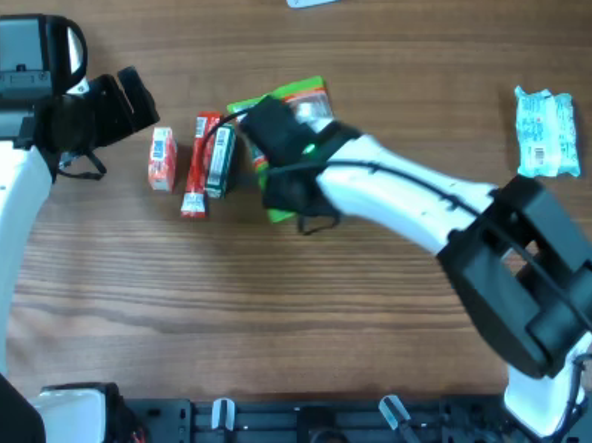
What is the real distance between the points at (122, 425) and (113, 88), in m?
0.35
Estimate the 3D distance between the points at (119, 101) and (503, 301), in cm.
43.6
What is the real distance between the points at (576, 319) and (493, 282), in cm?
7.2
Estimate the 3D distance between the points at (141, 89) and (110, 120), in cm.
4.7
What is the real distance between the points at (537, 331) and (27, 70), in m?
0.46
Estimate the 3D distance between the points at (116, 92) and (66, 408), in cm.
31.2
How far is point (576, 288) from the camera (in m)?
0.48
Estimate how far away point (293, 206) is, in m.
0.82
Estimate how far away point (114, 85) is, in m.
0.71
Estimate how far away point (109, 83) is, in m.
0.71
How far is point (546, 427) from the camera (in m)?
0.64
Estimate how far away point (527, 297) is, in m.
0.47
